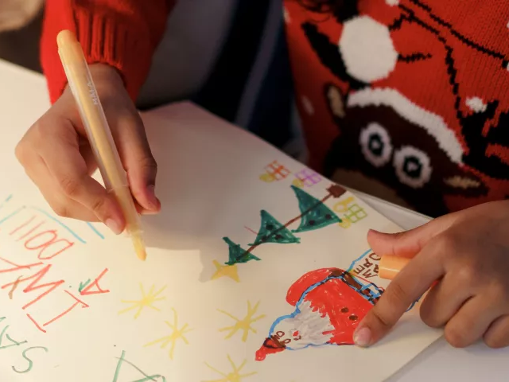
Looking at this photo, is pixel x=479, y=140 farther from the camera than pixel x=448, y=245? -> yes
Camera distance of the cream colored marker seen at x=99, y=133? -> around 487 mm
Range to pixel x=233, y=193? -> around 552 mm
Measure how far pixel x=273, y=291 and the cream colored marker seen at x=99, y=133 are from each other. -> around 128 mm
